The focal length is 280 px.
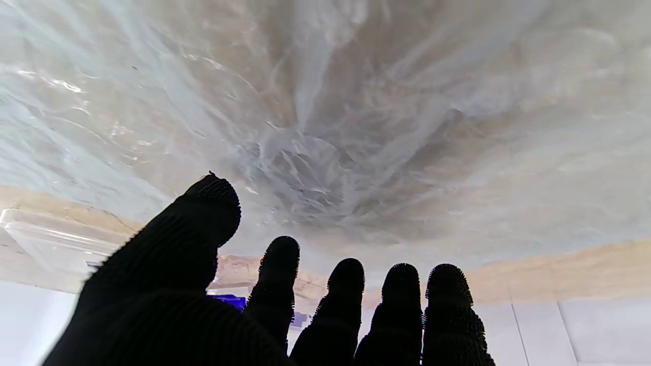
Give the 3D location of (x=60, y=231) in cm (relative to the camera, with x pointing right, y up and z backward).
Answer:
(-22.6, -3.4, -24.1)

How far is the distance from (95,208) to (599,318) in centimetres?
52.9

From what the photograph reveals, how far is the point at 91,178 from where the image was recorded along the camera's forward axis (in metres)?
0.168

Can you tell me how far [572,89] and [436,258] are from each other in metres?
0.178

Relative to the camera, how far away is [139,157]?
14.5cm

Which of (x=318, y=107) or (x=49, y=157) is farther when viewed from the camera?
(x=49, y=157)

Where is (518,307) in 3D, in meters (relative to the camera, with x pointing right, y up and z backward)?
(0.272, -0.156, -0.375)

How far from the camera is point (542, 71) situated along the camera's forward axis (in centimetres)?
8.4

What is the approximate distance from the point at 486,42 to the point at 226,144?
0.345 ft

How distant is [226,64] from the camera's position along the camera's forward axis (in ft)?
0.300

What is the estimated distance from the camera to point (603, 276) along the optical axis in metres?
0.243

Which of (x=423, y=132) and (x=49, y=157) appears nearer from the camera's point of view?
(x=423, y=132)

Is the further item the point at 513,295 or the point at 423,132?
the point at 513,295

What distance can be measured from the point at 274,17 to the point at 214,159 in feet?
0.266

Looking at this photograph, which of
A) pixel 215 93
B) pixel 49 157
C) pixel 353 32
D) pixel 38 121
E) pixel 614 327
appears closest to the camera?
pixel 353 32

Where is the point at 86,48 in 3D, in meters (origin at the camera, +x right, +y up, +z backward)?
(-0.077, 0.048, -0.091)

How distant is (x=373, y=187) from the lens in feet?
0.489

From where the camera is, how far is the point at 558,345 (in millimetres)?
334

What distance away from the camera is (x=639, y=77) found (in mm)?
82

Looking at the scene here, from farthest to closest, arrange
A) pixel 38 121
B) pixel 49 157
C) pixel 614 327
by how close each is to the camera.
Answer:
pixel 614 327 → pixel 49 157 → pixel 38 121

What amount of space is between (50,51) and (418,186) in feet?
0.521

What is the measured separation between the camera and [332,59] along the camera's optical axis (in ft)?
0.285

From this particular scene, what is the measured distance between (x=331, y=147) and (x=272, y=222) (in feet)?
0.321
